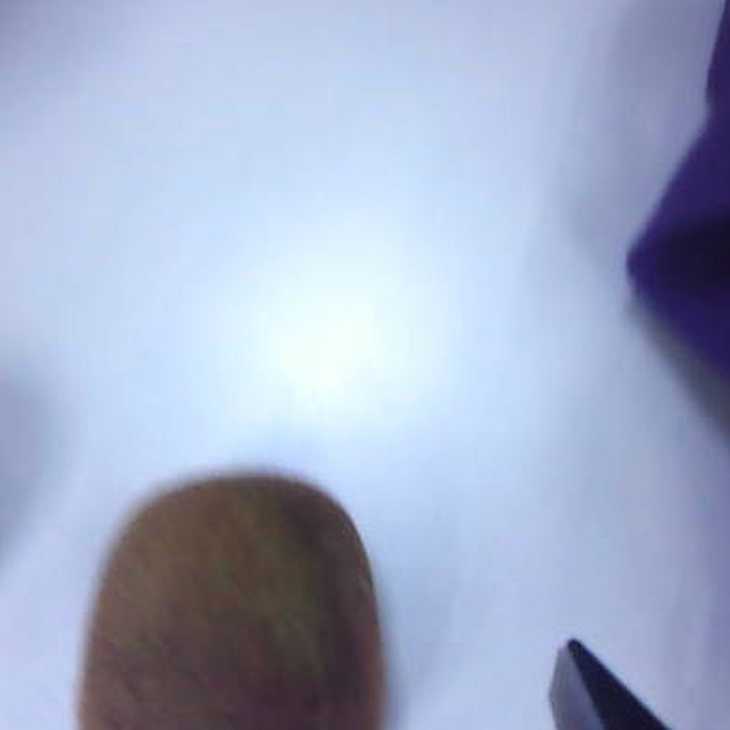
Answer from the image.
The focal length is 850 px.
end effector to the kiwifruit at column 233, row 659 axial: 1.4 in
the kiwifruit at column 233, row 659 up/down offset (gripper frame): Down 1.9 in
